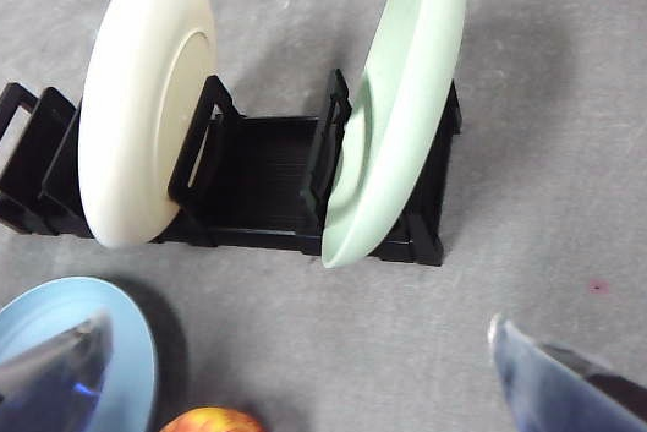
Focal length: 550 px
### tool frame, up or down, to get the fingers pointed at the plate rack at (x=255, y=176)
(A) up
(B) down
(B)

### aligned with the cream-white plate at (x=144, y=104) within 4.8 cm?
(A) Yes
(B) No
(B)

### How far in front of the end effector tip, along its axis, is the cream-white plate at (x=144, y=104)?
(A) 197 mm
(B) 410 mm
(A)

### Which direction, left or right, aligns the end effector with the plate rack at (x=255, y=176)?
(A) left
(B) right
(A)

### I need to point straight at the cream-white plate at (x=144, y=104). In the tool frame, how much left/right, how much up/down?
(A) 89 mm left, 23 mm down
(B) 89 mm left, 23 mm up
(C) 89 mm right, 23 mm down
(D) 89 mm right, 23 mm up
(B)

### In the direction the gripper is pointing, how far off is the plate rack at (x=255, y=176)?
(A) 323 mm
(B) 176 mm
(A)

